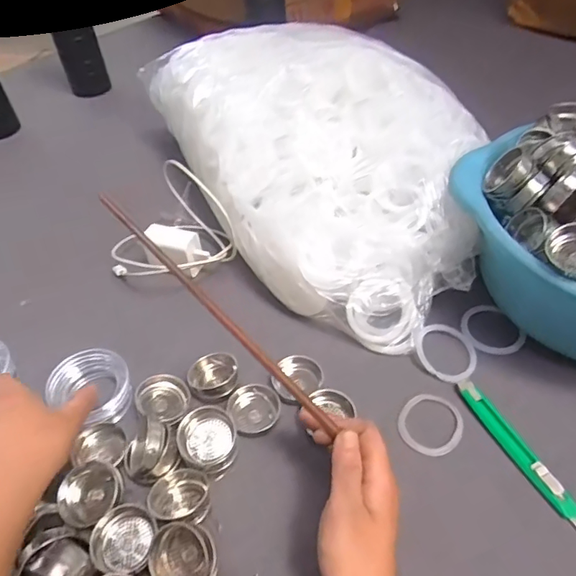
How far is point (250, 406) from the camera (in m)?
0.418
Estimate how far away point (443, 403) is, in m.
0.410
